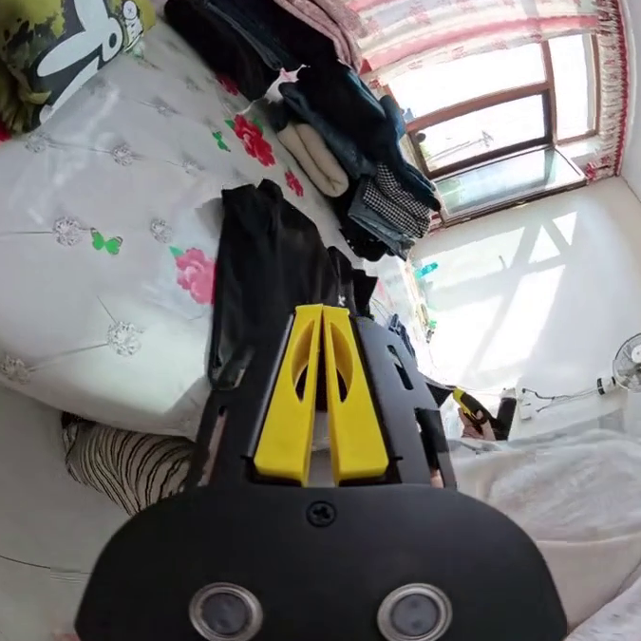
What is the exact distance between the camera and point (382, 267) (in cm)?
125.3

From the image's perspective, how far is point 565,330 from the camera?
1.533 m

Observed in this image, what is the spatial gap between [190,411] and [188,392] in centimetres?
2.1

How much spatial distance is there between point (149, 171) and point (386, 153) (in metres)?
0.591

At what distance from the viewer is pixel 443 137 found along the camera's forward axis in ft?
6.077

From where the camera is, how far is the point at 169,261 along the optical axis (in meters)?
0.282

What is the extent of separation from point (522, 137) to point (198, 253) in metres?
2.957

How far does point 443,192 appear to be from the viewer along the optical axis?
2.229 meters

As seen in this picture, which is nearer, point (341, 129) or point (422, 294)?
point (341, 129)

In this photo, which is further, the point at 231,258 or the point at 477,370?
the point at 477,370

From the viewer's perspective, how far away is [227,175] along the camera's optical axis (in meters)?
0.414

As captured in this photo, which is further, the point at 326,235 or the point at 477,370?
the point at 477,370

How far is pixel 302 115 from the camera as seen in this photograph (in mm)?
560

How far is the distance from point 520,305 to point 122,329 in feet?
7.947

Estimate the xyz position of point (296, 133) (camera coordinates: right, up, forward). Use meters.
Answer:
(-0.068, 0.508, 0.616)

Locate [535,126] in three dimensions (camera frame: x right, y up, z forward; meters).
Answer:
(2.000, 1.774, 1.547)

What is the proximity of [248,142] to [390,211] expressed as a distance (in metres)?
0.487

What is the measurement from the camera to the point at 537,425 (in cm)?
144.1

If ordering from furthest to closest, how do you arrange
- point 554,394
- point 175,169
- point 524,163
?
1. point 524,163
2. point 554,394
3. point 175,169

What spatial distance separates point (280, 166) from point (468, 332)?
197.2cm

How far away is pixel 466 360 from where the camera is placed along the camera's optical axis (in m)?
1.920

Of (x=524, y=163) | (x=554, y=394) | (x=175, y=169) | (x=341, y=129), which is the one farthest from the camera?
(x=524, y=163)

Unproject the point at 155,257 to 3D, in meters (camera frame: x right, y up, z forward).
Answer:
(-0.190, 0.069, 0.266)
